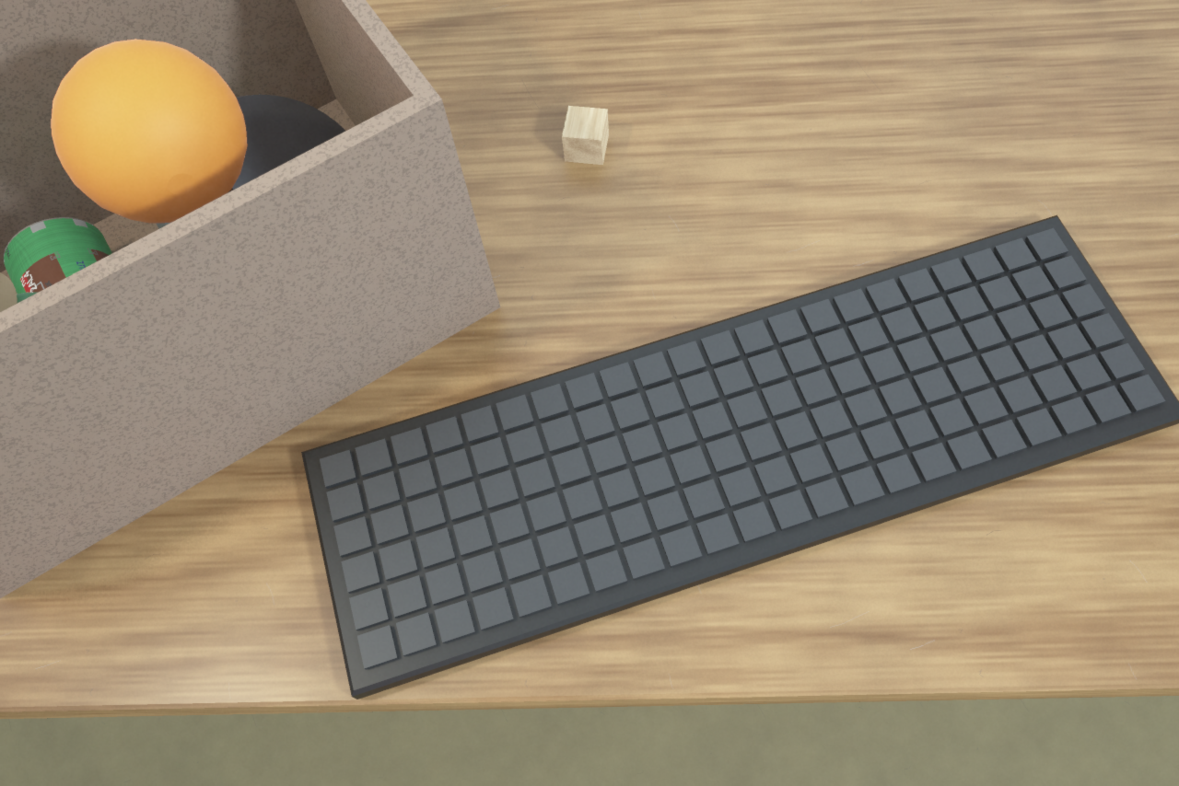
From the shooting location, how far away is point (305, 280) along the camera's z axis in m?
0.438

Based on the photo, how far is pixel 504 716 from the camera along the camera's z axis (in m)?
1.106

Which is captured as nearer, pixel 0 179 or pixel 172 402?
pixel 172 402

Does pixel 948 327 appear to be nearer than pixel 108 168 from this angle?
No

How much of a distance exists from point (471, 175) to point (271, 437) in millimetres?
199

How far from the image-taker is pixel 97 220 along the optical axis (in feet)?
1.932

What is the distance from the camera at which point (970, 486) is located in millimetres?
477

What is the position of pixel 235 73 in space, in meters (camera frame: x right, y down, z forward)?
(-0.206, -0.186, 0.563)

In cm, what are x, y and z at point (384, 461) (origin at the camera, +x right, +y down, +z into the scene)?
(-10.5, 3.5, 49.7)

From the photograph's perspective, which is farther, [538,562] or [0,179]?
[0,179]

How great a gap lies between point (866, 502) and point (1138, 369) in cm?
16.0

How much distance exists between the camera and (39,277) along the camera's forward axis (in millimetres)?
512

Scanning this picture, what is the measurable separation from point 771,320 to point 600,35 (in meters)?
0.245

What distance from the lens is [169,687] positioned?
47.2 cm

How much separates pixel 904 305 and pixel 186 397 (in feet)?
1.205

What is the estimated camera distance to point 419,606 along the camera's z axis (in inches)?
18.27

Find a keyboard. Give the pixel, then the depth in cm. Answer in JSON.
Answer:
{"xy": [721, 450], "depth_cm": 48.9}

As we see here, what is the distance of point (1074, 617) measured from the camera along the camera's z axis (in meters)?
0.461
